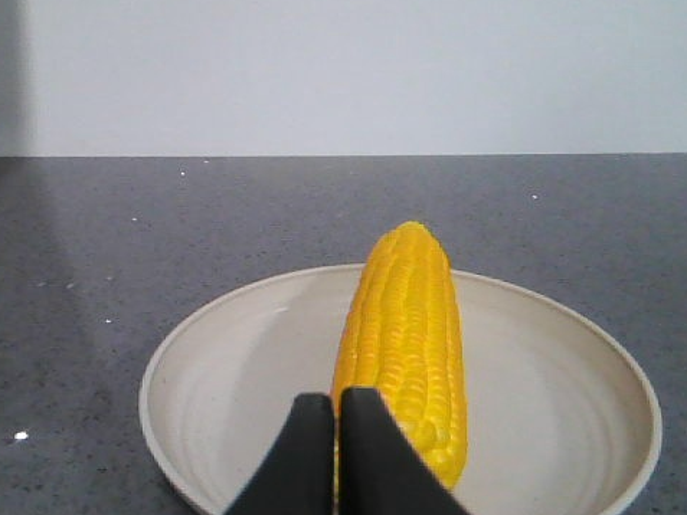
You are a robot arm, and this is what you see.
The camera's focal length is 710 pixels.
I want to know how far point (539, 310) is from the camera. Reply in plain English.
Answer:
I'd say 33.5 cm.
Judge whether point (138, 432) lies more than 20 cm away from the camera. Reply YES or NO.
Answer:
YES.
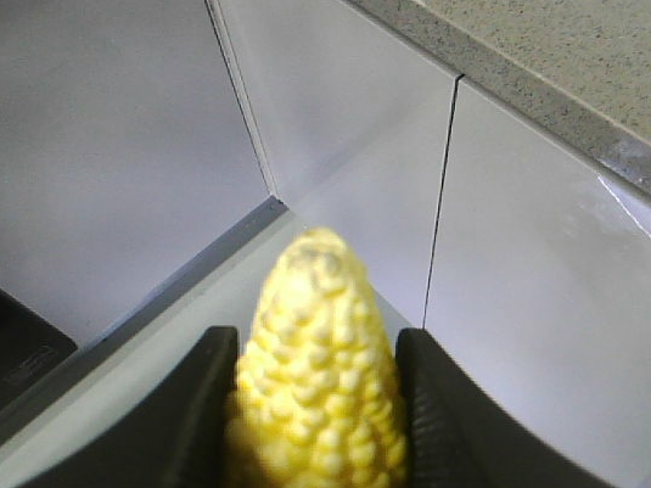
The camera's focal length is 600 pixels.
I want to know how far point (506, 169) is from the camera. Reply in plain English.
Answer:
I'd say 52.0 cm.
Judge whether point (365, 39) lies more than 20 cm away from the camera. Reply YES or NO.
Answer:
YES.
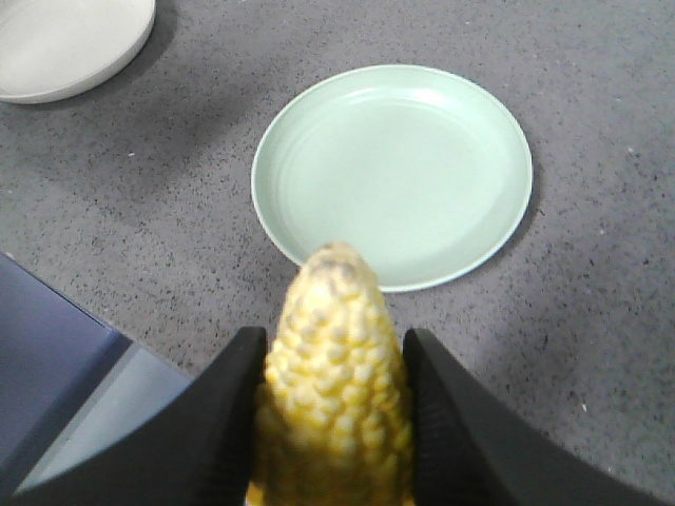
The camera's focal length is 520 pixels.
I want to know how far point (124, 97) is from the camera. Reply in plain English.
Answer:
I'd say 47.4 cm.
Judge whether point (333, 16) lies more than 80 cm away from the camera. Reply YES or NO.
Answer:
NO.
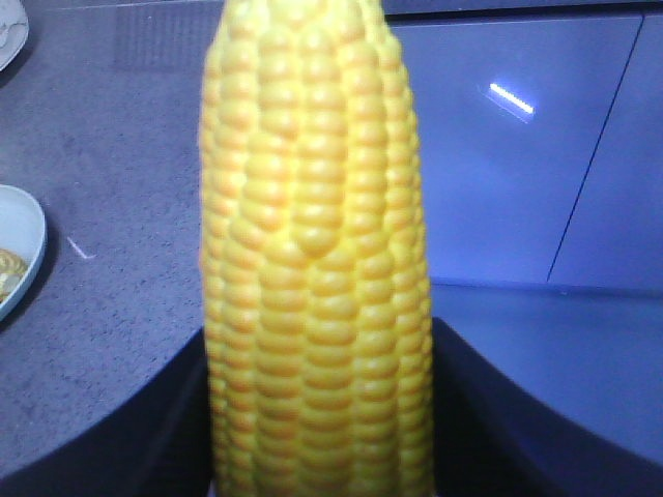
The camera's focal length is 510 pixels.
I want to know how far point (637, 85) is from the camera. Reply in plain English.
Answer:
I'd say 76.1 cm.
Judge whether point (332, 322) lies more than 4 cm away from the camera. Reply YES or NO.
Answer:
YES.
